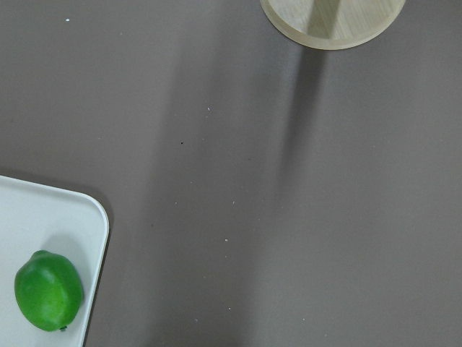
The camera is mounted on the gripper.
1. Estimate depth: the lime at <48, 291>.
Estimated at 289 mm.
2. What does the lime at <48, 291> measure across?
64 mm wide.
